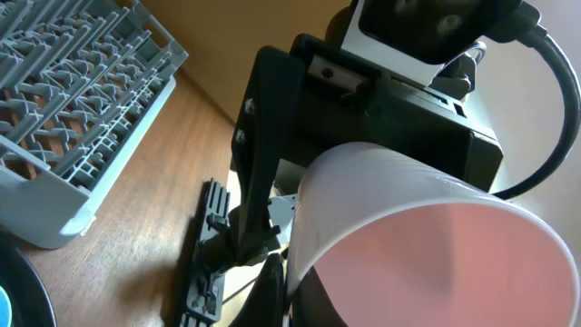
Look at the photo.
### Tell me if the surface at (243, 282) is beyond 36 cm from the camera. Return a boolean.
True

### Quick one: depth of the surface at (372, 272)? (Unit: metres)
Around 0.124 m

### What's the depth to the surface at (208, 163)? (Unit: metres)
Around 0.707 m

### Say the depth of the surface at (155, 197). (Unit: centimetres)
Around 51.4 cm

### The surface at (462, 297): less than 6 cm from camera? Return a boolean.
False

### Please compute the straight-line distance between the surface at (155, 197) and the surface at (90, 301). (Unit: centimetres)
Around 19.9 cm

